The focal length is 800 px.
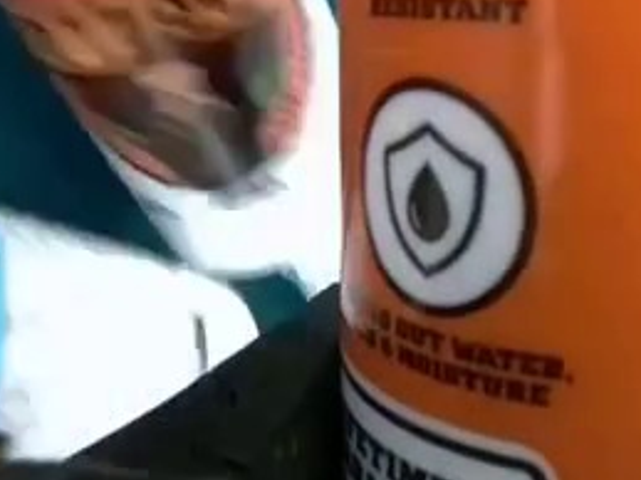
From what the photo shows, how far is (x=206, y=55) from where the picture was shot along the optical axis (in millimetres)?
124

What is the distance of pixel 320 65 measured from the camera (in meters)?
0.135

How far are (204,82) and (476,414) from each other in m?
0.080

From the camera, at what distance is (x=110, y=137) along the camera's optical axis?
0.134 m

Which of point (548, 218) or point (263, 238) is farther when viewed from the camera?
point (263, 238)

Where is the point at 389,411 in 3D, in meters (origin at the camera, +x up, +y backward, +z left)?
(-0.014, -0.068, -0.006)

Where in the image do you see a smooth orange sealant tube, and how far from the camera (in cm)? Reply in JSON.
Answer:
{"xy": [602, 87], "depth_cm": 5.3}

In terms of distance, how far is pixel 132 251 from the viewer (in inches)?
7.01

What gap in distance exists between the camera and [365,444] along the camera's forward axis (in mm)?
73

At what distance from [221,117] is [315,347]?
5.8 cm

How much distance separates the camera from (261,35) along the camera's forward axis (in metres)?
0.125

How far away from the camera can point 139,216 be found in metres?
0.183

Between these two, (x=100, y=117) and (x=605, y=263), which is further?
(x=100, y=117)

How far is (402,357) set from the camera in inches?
2.58

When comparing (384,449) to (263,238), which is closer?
(384,449)

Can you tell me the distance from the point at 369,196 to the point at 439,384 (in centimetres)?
1.6

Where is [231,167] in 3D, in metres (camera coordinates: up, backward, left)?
(0.012, -0.136, 0.014)
